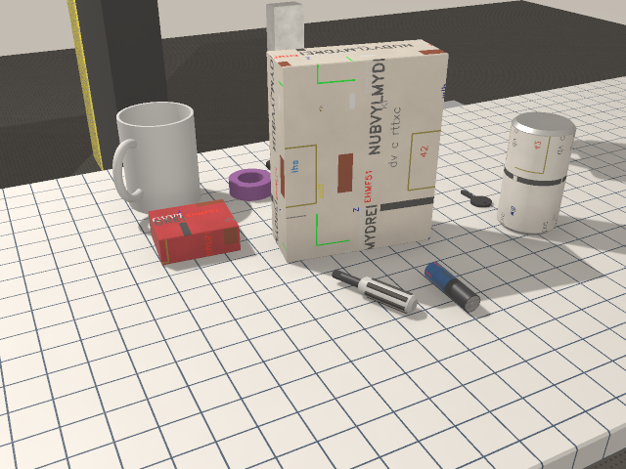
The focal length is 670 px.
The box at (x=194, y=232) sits 0.683 metres from the camera.
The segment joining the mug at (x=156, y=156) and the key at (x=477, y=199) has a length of 0.381 metres.
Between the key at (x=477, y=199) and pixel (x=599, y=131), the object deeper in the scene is pixel (x=599, y=131).
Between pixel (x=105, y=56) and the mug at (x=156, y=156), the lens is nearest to the mug at (x=156, y=156).
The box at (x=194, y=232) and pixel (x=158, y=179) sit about 0.111 metres from each other.
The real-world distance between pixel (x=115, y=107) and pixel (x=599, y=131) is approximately 1.631 metres.
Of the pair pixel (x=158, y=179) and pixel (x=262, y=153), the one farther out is pixel (x=262, y=153).
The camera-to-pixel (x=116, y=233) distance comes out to 0.743 metres.
